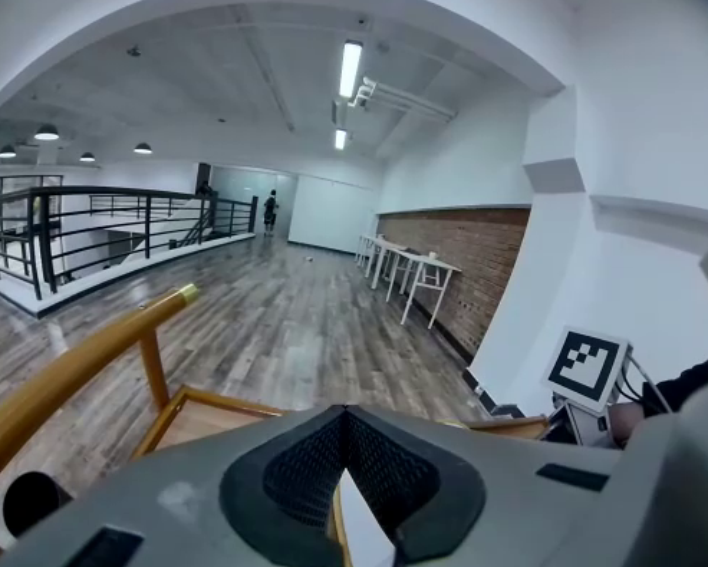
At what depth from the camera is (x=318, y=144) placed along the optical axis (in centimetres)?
493.6

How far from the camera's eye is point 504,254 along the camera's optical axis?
66.69 inches

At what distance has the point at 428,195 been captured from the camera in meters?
3.07

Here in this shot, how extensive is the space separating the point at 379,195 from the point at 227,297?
487.2cm

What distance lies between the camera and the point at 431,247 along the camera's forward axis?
3021 mm

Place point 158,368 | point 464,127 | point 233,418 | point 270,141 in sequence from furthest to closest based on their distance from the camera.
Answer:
point 270,141 → point 464,127 → point 233,418 → point 158,368

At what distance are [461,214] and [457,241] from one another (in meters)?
0.33

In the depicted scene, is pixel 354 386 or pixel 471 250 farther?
pixel 471 250

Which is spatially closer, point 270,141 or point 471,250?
point 471,250

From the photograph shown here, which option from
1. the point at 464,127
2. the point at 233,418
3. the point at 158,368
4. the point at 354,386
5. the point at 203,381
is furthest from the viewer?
the point at 464,127

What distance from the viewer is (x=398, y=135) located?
13.648 feet

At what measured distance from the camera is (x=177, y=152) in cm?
398.2

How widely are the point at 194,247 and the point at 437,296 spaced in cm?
401.6

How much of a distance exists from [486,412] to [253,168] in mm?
6090

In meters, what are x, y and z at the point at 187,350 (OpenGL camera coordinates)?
(-1.057, -0.416, -1.125)

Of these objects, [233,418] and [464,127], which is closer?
[233,418]

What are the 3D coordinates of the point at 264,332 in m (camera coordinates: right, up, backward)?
(-0.695, -0.378, -1.590)

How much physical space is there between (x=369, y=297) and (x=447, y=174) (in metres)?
1.96

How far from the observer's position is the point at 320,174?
519.0 cm

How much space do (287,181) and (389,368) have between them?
17.107ft

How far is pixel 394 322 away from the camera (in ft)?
7.88

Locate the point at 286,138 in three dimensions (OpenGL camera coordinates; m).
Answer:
(-1.593, 3.573, -4.694)

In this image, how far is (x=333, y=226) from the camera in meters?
5.67
